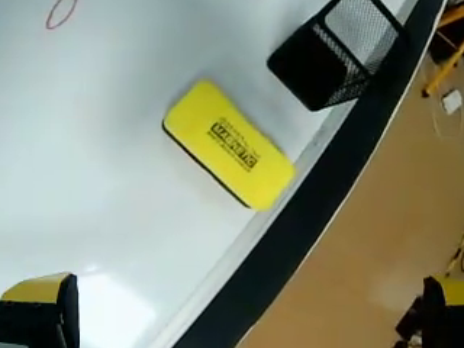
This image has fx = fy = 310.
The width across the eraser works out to 51 millimetres.
